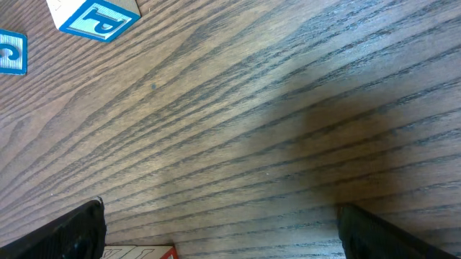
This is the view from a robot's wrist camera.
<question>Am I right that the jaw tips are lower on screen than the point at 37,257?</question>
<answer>No.</answer>
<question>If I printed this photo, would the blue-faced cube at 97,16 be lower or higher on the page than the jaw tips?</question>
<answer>The blue-faced cube at 97,16 is higher in the photo.</answer>
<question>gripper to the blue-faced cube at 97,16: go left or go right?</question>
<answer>Left.</answer>
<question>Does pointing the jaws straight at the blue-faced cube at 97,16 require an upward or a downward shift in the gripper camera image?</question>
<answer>Looks like up.</answer>
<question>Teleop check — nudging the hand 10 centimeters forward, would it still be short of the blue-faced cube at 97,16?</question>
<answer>no</answer>
